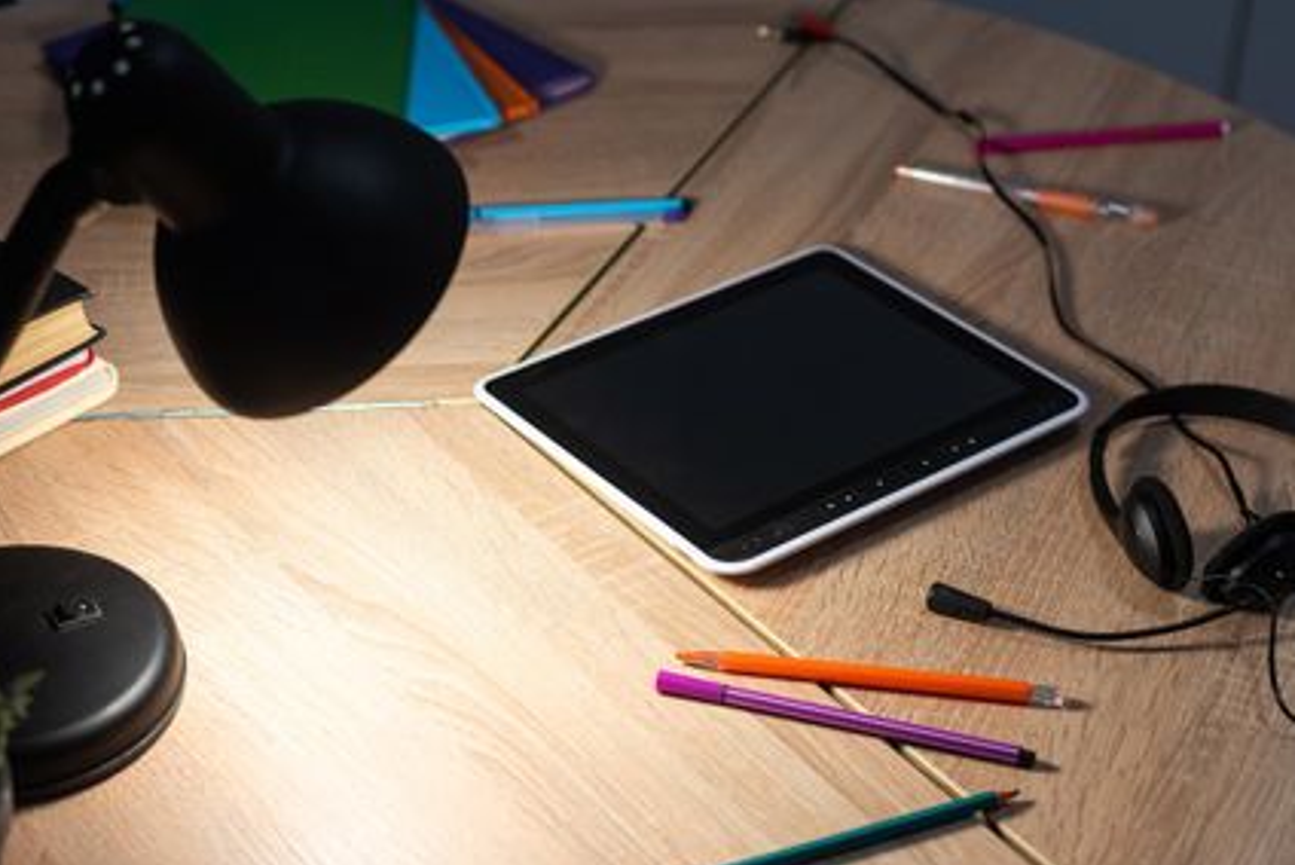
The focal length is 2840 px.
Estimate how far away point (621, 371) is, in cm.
133.9
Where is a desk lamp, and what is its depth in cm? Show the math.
Location: (236, 313)
Endpoints: (16, 790), (297, 105)
Span in the image = √((297 − 16)² + (790 − 105)²) = 740 px
Real span ≈ 27.4 cm
Depth = focal length × real span ÷ span in the image = 2840 × 27.4 ÷ 740 = 105.2 cm
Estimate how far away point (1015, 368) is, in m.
1.338
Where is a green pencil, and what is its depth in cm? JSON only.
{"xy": [844, 842], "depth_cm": 112.3}
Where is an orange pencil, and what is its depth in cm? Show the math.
Location: (875, 677)
Endpoints: (679, 655), (1064, 701)
Span in the image = √((1064 − 679)² + (701 − 655)²) = 388 px
Real span ≈ 16.2 cm
Depth = focal length × real span ÷ span in the image = 2840 × 16.2 ÷ 388 = 118.6 cm
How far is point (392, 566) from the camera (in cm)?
124.7
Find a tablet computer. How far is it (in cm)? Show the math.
Location: (777, 408)
Endpoints: (490, 408), (1076, 389)
Span in the image = √((1076 − 490)² + (408 − 389)²) = 586 px
Real span ≈ 27.2 cm
Depth = focal length × real span ÷ span in the image = 2840 × 27.2 ÷ 586 = 131.8 cm
